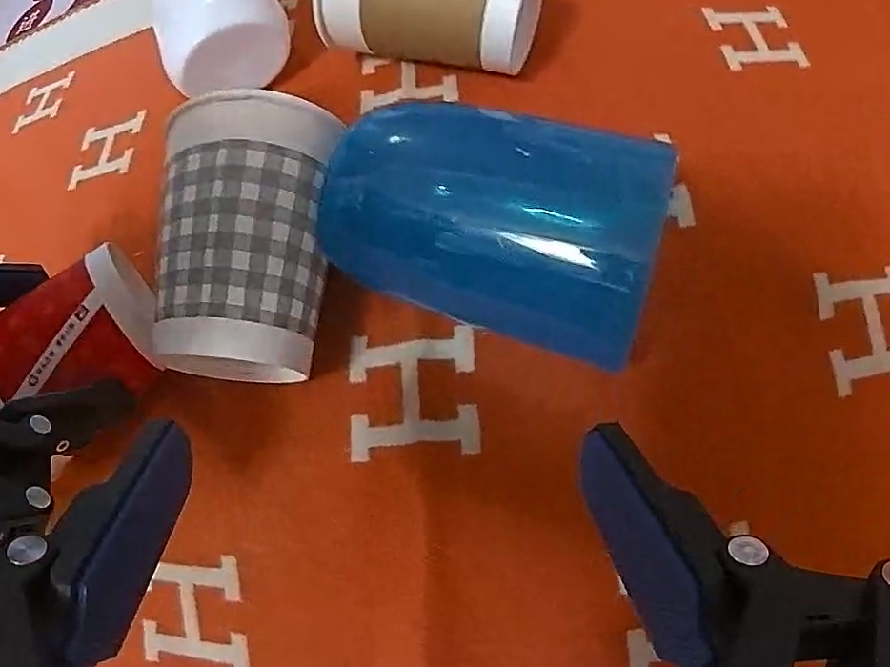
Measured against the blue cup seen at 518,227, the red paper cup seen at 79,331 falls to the left in the image.
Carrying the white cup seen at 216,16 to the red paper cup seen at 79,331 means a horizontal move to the left in the frame.
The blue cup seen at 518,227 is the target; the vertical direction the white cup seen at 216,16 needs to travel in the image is down.
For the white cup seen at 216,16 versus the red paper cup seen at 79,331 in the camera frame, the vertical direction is up.
